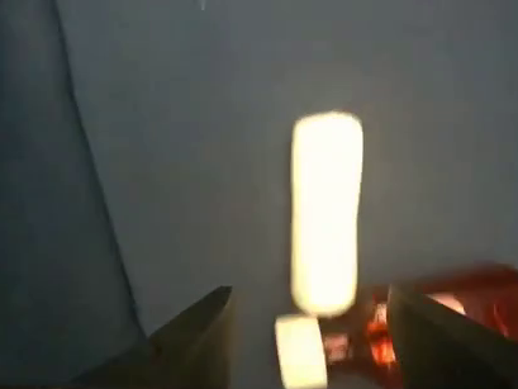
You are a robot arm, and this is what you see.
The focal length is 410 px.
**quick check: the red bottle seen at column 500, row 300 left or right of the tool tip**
right

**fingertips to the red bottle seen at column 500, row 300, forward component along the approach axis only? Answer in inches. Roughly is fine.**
around 2 inches

